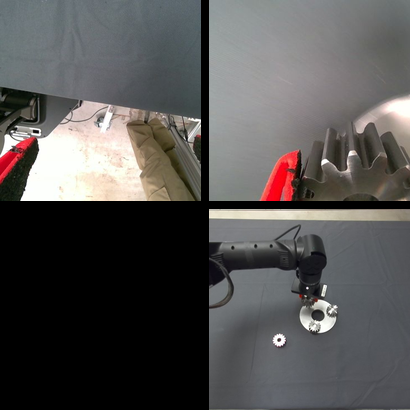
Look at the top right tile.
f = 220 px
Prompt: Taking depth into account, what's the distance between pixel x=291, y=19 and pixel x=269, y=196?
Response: ~10.2 cm

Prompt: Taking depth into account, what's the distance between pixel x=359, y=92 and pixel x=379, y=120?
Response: ~2.3 cm

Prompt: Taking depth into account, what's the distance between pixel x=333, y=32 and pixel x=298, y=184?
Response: ~9.2 cm

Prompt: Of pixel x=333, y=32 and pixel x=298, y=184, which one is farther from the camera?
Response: pixel x=333, y=32

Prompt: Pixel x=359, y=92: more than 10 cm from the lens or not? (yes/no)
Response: yes

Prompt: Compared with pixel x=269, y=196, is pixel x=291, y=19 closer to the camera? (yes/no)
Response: no

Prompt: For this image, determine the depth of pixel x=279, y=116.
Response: ~15.2 cm

